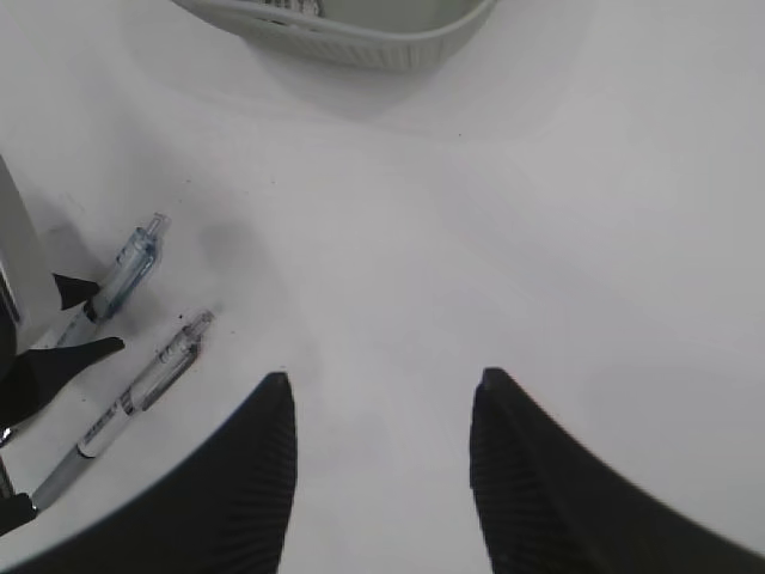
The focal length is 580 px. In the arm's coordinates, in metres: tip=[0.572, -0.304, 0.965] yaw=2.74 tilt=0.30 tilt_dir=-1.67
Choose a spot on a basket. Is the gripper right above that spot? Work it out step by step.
Basket: pixel (412, 38)
Spot straight below the gripper: (404, 266)
Error right in the picture ≈ 0.004 m
Error up in the picture ≈ 0.091 m
Picture right, in the arm's axes = (cos(yaw), sin(yaw)) = (cos(2.74), sin(2.74)) = (-0.920, 0.391)
Picture up, in the arm's axes = (-sin(yaw), cos(yaw)) = (-0.391, -0.920)
Move = error right * picture right + error up * picture up = 0.004 * (-0.920, 0.391) + 0.091 * (-0.391, -0.920) = (-0.039, -0.082) m
Goal = tip + move = (0.572, -0.304) + (-0.039, -0.082) = (0.533, -0.386) m
Distance to move = sqrt((-0.039)^2 + (-0.082)^2) = 0.091 m
Lined up (within 0.02 m)? 0.091 >= 0.02, so no
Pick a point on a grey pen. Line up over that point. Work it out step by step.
Grey pen: pixel (179, 355)
Spot straight below the gripper: (404, 266)
Error right in the picture ≈ -0.113 m
Error up in the picture ≈ -0.045 m
Picture right, in the arm's axes = (cos(yaw), sin(yaw)) = (cos(2.74), sin(2.74)) = (-0.920, 0.391)
Picture up, in the arm's axes = (-sin(yaw), cos(yaw)) = (-0.391, -0.920)
Move = error right * picture right + error up * picture up = -0.113 * (-0.920, 0.391) + (-0.045) * (-0.391, -0.920) = (0.122, -0.003) m
Goal = tip + move = (0.572, -0.304) + (0.122, -0.003) = (0.694, -0.307) m
Distance to move = sqrt(0.122^2 + (-0.003)^2) = 0.122 m
Lined up to begin with (within 0.02 m)? 0.122 >= 0.02, so no
